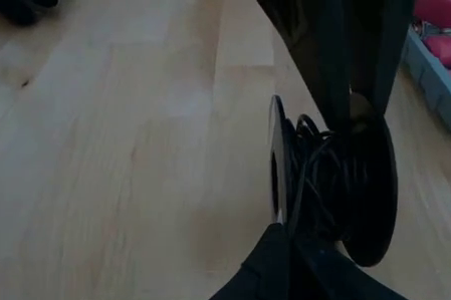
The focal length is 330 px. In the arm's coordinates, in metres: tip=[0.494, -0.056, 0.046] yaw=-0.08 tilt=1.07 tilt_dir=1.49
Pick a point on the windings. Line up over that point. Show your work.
Windings: pixel (306, 215)
Going straight down, the gripper lands at: (280, 288)
Gap right in the picture ≈ 0.007 m
Gap up in the picture ≈ 0.008 m
Picture right, in the arm's axes = (cos(yaw), sin(yaw)) = (cos(-0.08), sin(-0.08)) = (0.997, -0.080)
Picture up, in the arm's axes = (-sin(yaw), cos(yaw)) = (0.080, 0.997)
Move = gap right × picture right + gap up × picture up = 0.007 × (0.997, -0.080) + 0.008 × (0.080, 0.997) = (0.008, 0.007) m
Goal = tip + move = (0.494, -0.056) + (0.008, 0.007) = (0.502, -0.049) m
Length of the move = √(0.008² + 0.007²) = 0.011 m
Lined up before the move (within 0.02 m)? 0.011 < 0.02, so yes
